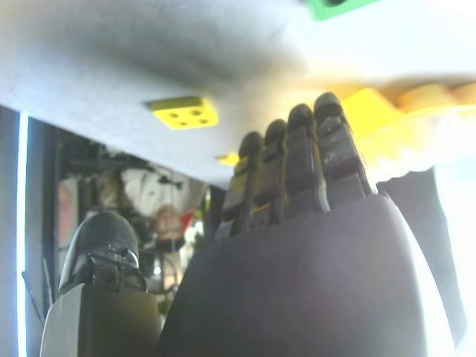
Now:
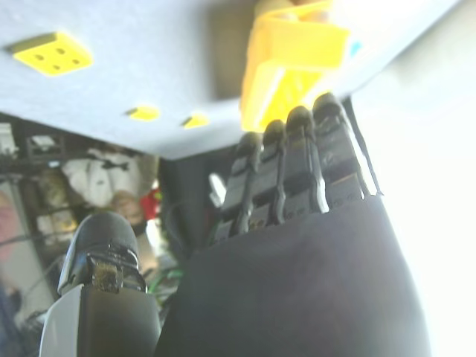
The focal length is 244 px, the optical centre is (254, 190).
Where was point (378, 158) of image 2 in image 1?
[452, 237]
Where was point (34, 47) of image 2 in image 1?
[175, 108]
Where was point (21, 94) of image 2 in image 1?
[136, 135]
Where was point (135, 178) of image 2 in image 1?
[185, 196]
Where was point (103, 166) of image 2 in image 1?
[159, 180]
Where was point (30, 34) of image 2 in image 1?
[175, 96]
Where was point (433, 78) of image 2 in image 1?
out of view
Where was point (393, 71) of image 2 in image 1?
out of view
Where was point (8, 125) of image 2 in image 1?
hidden
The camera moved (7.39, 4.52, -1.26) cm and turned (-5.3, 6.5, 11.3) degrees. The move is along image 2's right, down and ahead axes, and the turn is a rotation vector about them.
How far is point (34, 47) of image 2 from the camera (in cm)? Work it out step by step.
Match in image 1: (175, 108)
Lens distortion: too large to triangulate
Depth by eye: about 17.5 cm
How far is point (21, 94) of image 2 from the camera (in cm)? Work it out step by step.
Match in image 1: (136, 135)
Lens distortion: too large to triangulate
Depth by eye: about 23.0 cm
